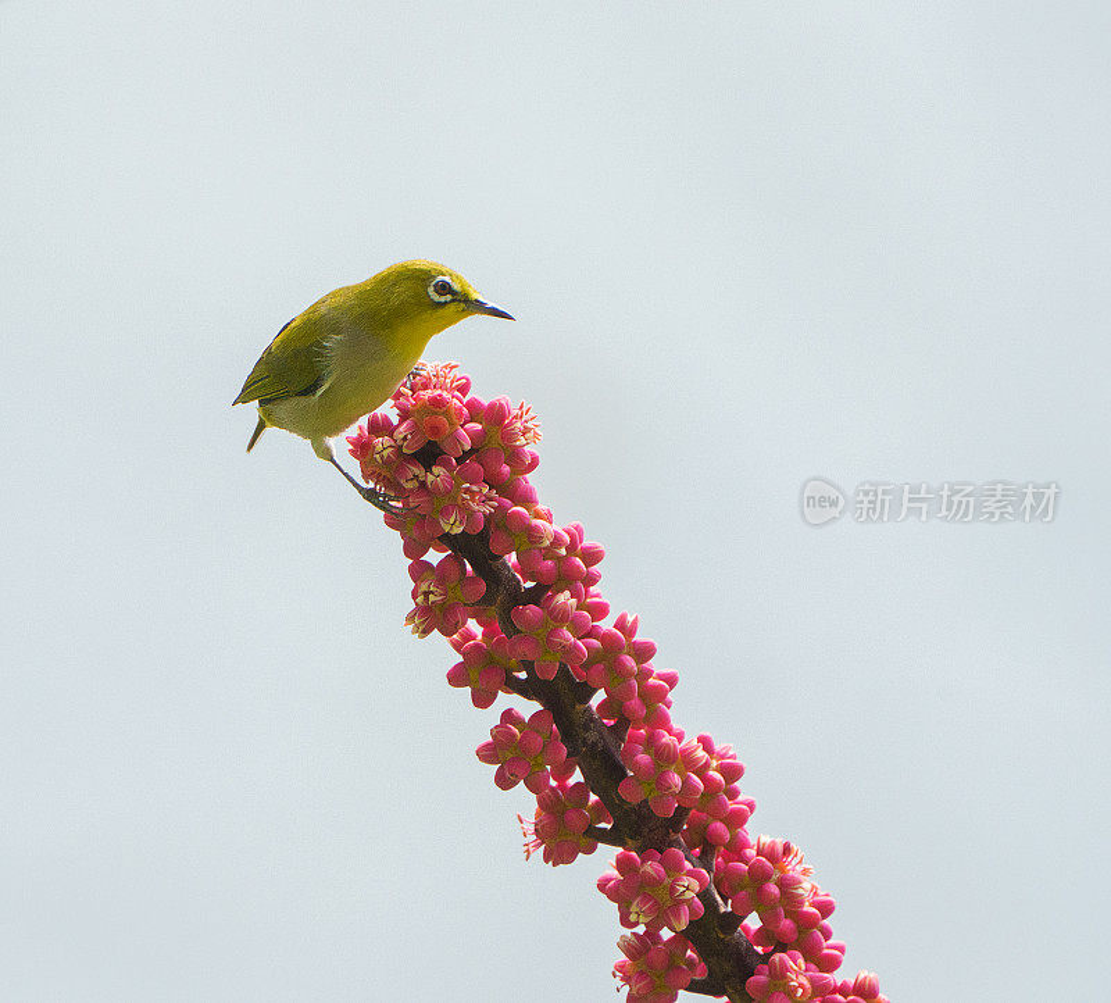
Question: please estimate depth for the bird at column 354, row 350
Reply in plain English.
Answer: Relative to the camera, the bird at column 354, row 350 sits at a depth of 507mm.

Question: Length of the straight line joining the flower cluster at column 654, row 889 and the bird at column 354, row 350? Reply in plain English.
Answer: Between the flower cluster at column 654, row 889 and the bird at column 354, row 350, the distance is 191mm.

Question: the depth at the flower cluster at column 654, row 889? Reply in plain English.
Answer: The camera depth at the flower cluster at column 654, row 889 is 464mm.

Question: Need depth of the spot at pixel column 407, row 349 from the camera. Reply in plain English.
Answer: The camera is separated from the spot at pixel column 407, row 349 by 505mm.

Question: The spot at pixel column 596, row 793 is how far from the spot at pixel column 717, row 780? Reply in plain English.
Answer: In the real scene, the spot at pixel column 717, row 780 and the spot at pixel column 596, row 793 are separated by 38mm, point to point.

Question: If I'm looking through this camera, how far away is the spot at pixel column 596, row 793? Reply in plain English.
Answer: The spot at pixel column 596, row 793 lies at roughly 479mm from the camera.

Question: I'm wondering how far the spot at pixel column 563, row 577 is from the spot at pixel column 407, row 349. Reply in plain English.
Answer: The 3D distance between the spot at pixel column 407, row 349 and the spot at pixel column 563, row 577 comes to 92mm.

